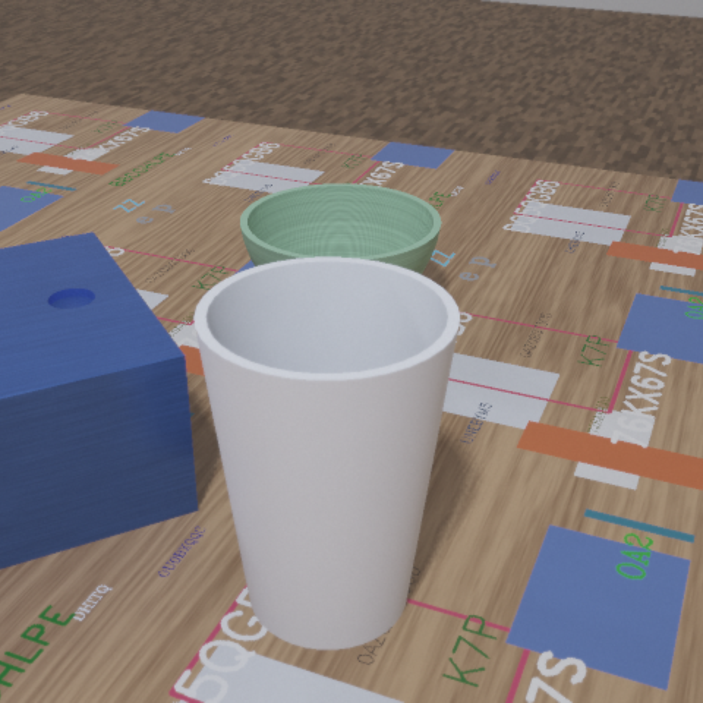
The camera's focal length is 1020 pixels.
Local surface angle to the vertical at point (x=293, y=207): 14 deg
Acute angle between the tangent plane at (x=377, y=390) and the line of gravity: 6 deg
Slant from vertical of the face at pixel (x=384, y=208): 15 deg
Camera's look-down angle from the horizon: 30 deg
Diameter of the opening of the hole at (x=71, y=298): 16 millimetres
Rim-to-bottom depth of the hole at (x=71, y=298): 3 millimetres
